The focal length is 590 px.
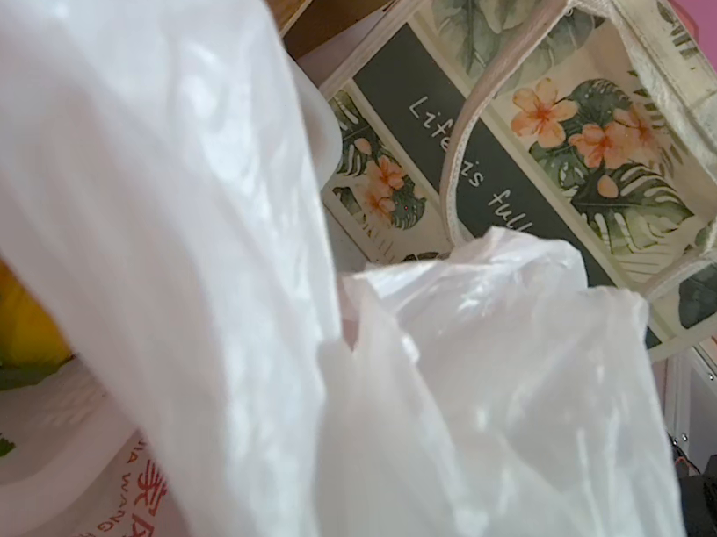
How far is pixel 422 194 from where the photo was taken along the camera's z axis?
0.43 meters

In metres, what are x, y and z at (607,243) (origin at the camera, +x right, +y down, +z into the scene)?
(0.171, -0.018, 0.398)

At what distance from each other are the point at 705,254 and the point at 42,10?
0.38 metres

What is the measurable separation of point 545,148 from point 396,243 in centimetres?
14.3

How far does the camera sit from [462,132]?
36.9cm

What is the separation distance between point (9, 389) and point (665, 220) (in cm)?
37.9

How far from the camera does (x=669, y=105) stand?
445 mm

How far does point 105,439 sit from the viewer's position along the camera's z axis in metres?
0.22

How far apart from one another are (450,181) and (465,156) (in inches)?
1.06

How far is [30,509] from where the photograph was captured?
20.2 cm

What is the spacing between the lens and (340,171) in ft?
1.53

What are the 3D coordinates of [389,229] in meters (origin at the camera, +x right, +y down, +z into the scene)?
(0.026, -0.032, 0.471)

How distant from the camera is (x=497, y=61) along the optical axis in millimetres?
343

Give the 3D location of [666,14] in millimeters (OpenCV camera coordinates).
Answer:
(241, -186, 429)

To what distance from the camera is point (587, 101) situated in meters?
0.36

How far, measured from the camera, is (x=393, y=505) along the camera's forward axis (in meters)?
0.09
